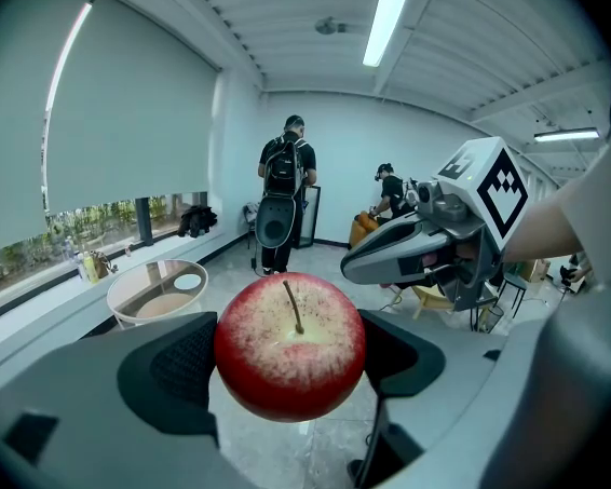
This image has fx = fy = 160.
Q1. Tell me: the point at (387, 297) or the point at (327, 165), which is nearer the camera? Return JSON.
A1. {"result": "point at (387, 297)"}

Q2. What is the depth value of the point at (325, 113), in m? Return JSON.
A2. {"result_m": 2.48}

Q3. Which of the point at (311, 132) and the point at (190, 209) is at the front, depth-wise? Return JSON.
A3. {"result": "point at (190, 209)"}

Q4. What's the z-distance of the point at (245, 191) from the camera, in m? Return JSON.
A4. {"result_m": 2.70}

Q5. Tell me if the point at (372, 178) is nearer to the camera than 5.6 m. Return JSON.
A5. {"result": true}

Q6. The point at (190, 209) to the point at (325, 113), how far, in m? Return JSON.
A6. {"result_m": 2.79}

